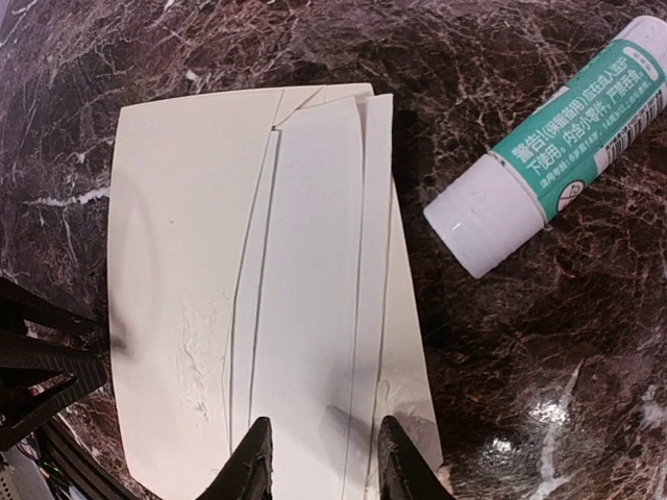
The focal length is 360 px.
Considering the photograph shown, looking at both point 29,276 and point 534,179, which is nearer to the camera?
point 534,179

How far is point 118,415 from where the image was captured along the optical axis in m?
0.172

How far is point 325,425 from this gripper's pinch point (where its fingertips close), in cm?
2.2

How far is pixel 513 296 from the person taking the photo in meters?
0.093

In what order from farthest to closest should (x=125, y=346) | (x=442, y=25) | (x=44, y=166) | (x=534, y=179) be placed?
(x=44, y=166), (x=125, y=346), (x=442, y=25), (x=534, y=179)

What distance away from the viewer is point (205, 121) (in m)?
0.130

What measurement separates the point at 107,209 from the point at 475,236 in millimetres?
169

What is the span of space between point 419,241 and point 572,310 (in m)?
0.052

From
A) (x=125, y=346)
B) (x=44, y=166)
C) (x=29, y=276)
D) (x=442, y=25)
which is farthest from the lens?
(x=29, y=276)

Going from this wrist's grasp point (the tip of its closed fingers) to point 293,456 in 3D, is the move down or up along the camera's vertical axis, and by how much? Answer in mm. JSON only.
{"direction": "down", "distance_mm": 27}

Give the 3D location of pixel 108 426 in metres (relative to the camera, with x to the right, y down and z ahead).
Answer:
(-0.138, 0.113, 0.182)

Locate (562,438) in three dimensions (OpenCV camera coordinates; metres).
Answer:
(0.077, 0.061, 0.087)

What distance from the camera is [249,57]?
0.121 metres

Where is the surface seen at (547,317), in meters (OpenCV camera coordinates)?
(0.065, 0.019, 0.089)

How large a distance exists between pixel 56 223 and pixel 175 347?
0.428 ft

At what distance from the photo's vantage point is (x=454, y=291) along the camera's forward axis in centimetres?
10.0

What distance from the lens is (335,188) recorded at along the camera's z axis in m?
0.109

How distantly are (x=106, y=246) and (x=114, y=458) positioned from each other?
149 millimetres

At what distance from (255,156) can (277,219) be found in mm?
24

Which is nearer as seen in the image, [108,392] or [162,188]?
[162,188]

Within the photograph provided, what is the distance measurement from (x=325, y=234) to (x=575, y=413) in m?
0.100

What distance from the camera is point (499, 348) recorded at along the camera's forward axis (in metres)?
0.095

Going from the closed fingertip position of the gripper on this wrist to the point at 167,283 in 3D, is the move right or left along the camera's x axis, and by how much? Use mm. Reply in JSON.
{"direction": "left", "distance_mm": 67}

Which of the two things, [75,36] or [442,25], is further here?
[75,36]

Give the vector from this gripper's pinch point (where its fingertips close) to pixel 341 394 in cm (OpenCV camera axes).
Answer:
(0.5, -0.5, 1.7)

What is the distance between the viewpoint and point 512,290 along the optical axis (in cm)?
9.3

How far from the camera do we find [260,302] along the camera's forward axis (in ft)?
0.401
